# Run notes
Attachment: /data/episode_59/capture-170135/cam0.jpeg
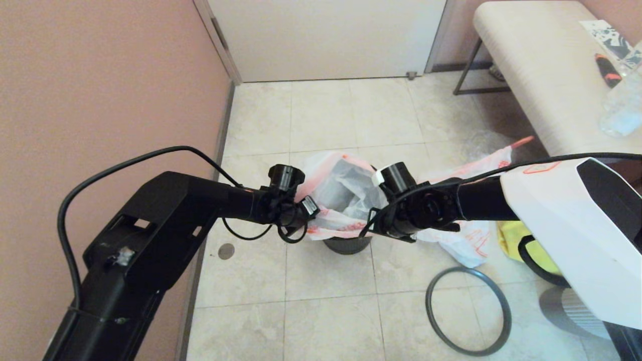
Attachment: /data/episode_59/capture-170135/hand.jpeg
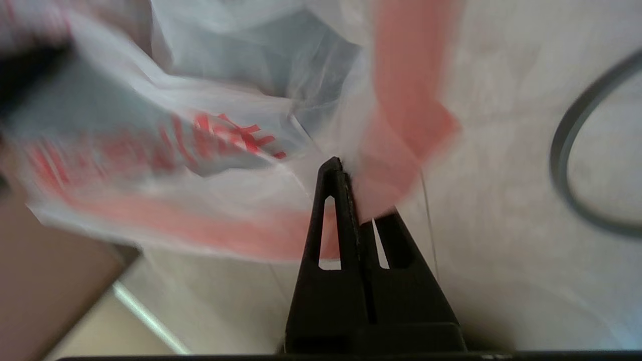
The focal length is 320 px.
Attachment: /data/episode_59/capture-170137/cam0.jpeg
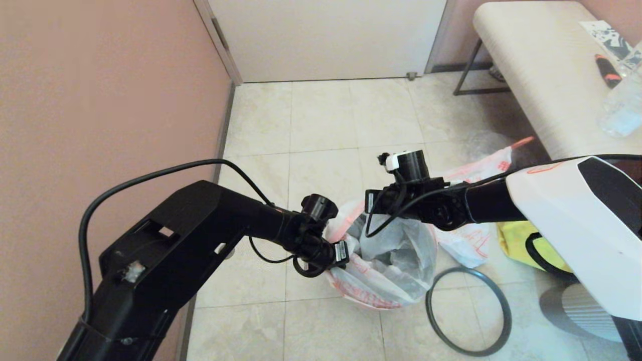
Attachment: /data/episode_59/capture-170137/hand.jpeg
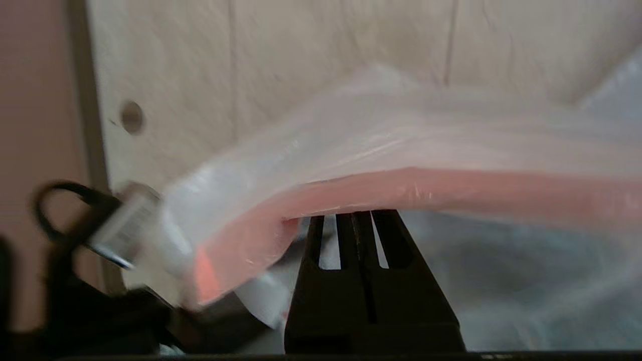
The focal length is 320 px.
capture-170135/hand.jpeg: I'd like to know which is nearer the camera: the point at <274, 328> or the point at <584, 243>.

the point at <584, 243>

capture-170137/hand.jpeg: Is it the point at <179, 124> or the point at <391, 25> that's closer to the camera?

the point at <391, 25>

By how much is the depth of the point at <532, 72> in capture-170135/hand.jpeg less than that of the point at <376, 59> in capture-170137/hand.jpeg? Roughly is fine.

67 mm

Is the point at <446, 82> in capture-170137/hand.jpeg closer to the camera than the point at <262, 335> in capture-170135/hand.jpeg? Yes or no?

yes

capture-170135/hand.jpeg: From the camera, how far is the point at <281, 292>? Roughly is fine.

644 mm

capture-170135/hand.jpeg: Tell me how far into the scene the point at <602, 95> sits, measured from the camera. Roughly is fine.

352 mm

